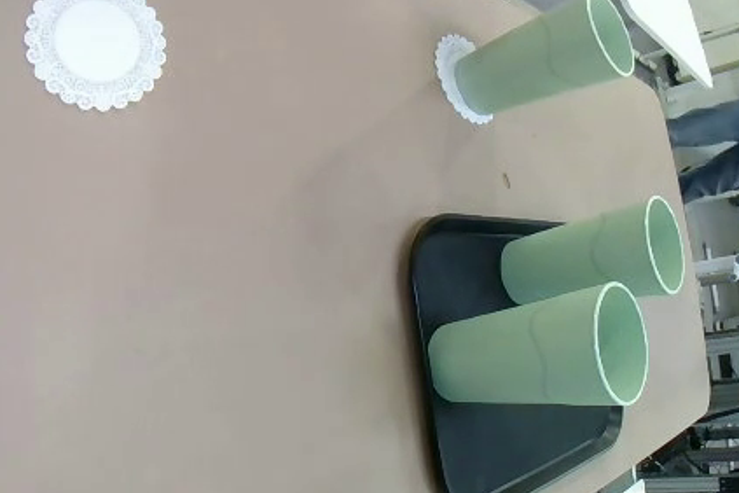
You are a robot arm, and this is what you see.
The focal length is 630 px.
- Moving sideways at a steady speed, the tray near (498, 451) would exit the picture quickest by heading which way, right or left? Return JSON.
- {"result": "right"}
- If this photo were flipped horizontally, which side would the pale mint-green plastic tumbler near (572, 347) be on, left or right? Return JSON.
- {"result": "left"}
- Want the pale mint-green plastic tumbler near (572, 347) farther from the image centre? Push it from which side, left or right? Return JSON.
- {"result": "left"}
